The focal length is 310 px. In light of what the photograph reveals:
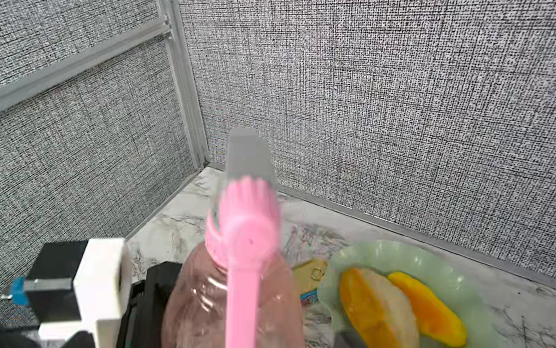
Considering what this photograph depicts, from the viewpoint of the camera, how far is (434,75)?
54.8 centimetres

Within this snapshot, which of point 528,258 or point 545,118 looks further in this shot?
point 528,258

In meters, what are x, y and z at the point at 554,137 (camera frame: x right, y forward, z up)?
(0.375, 0.519, 0.046)

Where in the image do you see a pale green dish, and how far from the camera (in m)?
(454,286), 0.558 m

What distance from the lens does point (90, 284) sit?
0.13 meters

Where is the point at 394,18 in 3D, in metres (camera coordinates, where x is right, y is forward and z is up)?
(0.174, 0.531, 0.226)

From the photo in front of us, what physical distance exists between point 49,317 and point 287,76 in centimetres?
60.8

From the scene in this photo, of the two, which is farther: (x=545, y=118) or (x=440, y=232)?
(x=440, y=232)

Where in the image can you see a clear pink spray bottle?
(195,318)

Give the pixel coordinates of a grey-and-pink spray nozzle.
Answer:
(243,233)

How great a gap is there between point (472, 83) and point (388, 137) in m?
0.15

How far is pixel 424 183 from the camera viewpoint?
0.65 meters

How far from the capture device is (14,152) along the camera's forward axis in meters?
0.49

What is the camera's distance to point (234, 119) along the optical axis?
80.2cm

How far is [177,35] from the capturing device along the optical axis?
736mm

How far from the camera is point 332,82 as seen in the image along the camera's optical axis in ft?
2.07

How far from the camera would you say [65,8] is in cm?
52.1

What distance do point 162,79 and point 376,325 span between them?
26.66 inches

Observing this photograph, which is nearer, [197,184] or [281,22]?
[281,22]
